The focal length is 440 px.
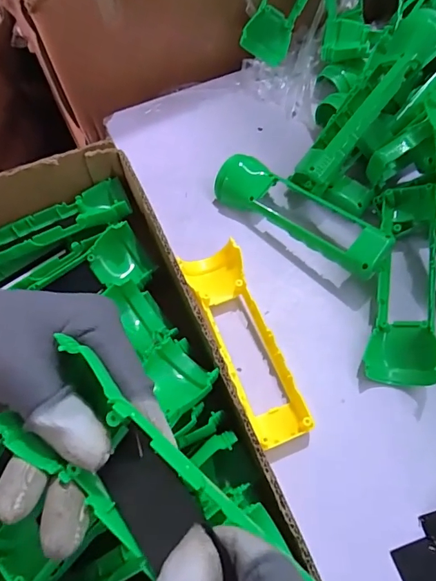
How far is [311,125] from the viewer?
445 millimetres

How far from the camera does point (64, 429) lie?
0.589 ft

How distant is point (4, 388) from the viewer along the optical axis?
0.602 feet

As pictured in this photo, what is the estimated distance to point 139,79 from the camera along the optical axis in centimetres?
47.3

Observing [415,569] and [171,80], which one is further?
[171,80]

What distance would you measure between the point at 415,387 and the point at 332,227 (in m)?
0.16

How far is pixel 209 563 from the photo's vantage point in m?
0.15

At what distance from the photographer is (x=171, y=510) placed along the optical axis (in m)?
0.17

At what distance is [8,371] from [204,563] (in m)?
0.10

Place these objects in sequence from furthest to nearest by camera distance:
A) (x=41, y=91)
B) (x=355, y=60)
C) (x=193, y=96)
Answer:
(x=41, y=91)
(x=193, y=96)
(x=355, y=60)

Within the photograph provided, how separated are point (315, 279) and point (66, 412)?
0.24m

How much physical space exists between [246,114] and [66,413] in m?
0.38

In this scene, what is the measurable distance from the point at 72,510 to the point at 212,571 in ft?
0.22

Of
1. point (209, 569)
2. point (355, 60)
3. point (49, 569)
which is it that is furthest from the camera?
point (355, 60)

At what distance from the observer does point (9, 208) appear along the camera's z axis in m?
0.40

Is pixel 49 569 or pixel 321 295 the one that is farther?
pixel 321 295

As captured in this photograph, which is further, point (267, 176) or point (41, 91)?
point (41, 91)

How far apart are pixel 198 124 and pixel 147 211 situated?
6.53 inches

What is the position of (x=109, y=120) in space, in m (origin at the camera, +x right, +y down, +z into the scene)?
(-0.116, -0.184, 0.473)

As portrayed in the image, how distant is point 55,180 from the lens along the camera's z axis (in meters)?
0.40

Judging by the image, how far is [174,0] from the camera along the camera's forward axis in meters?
0.43

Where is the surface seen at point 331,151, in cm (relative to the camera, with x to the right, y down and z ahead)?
(9.5, -11.6, 35.8)

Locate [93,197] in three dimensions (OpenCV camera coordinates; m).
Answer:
(-0.116, -0.088, 0.412)
